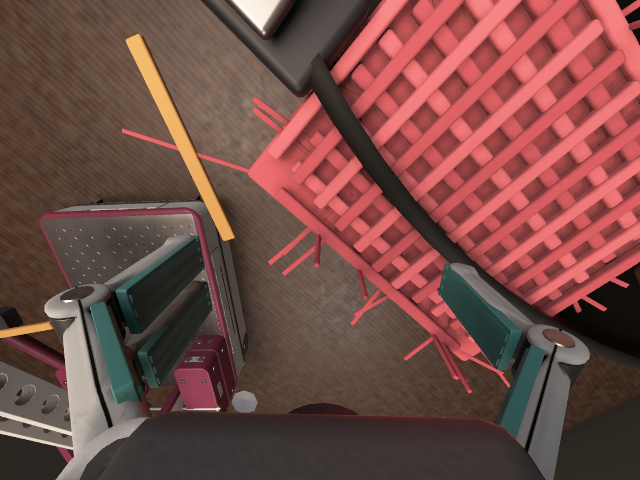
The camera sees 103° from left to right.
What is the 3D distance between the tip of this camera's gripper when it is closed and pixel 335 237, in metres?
0.120

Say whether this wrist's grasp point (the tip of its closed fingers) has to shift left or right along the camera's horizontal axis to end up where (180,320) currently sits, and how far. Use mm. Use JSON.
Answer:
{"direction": "left", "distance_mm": 61}

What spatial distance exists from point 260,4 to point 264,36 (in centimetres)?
1.5

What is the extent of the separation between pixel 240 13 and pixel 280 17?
2.5 centimetres

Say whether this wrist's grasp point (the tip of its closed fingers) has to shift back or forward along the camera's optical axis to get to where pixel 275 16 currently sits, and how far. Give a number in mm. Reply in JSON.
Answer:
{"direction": "forward", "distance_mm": 27}

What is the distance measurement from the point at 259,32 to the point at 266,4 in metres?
0.015

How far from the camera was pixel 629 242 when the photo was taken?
0.251 meters

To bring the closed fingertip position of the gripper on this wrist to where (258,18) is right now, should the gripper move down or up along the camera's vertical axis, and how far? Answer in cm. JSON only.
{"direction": "up", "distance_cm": 15.7}

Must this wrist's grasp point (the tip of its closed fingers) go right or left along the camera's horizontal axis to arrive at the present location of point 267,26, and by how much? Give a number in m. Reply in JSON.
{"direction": "left", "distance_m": 0.035}

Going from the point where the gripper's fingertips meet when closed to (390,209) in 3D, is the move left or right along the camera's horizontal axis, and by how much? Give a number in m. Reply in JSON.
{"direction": "right", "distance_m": 0.064}

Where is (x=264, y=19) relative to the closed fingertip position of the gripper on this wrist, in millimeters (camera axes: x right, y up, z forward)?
(-36, 156, 27)

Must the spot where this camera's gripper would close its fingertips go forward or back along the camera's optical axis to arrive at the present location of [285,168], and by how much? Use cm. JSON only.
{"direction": "forward", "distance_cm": 10.1}

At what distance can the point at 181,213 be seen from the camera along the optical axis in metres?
0.799

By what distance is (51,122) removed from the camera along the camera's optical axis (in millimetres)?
929

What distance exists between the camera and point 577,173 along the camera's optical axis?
0.216 metres

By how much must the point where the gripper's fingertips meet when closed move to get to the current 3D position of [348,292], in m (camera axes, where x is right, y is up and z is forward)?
(0.130, -0.224, 1.043)

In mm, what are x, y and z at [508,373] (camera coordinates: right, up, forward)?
(995, -705, 1341)

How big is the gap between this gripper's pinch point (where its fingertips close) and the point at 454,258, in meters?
0.164

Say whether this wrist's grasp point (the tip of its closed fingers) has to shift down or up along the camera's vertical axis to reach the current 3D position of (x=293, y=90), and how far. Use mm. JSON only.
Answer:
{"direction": "up", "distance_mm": 132}

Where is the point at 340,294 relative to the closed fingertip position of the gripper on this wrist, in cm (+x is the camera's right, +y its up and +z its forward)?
(9.4, -23.4, 104.8)
